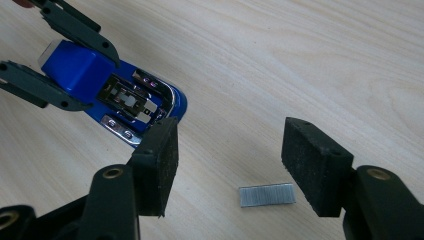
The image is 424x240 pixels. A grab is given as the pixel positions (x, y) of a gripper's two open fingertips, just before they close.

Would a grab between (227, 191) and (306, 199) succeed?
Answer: Yes

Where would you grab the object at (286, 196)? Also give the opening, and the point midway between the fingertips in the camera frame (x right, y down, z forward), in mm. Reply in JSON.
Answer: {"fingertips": [[263, 169], [268, 222]], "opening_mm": 35, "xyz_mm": [37, 51, 148]}

